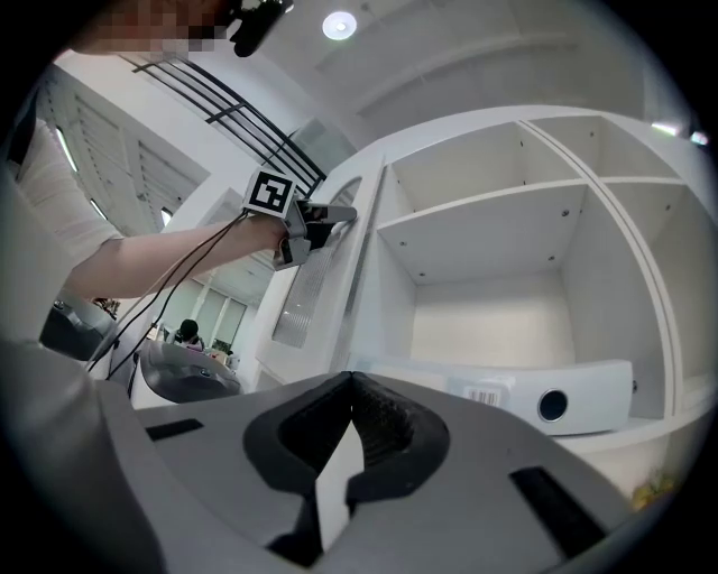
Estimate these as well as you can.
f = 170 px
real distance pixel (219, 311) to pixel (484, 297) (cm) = 714.2
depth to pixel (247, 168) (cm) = 124.1
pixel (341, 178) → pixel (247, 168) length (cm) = 93.9
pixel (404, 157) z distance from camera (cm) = 43.6
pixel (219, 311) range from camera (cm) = 505.9
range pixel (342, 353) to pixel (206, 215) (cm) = 161.9
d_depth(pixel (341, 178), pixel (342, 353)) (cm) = 134.3
